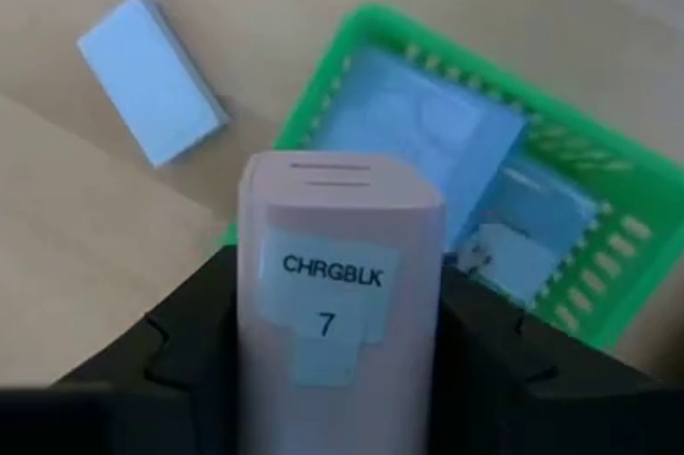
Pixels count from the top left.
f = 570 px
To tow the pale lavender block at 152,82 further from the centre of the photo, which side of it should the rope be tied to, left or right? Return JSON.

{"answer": "left"}

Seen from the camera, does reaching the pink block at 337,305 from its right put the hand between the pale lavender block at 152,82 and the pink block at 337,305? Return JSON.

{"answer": "no"}

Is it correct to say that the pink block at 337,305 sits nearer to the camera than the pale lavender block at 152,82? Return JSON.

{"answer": "yes"}

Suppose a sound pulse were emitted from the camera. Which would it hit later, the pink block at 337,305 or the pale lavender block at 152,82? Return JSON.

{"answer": "the pale lavender block"}

